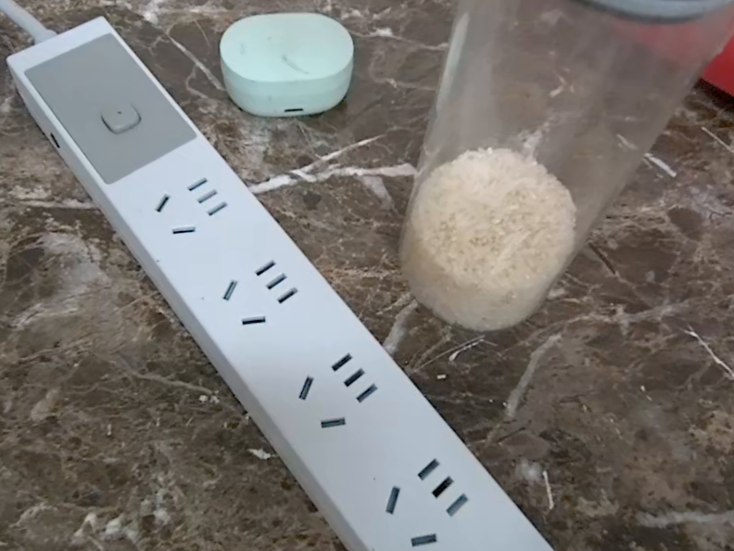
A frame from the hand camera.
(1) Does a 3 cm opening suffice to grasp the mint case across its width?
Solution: No.
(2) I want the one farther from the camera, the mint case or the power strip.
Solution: The mint case.
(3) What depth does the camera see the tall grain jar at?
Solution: Approximately 15.8 cm.
